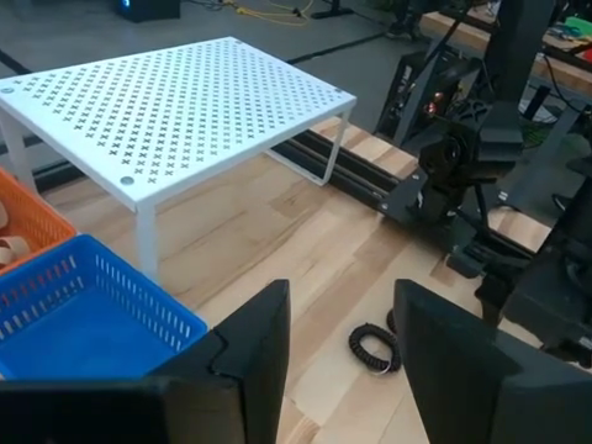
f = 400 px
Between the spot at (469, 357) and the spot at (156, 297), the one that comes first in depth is the spot at (469, 357).
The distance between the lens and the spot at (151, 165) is 32.5cm.
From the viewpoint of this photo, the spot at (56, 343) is 34.3cm away.
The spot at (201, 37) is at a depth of 333.2cm.
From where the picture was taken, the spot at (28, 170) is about 44.5cm away.
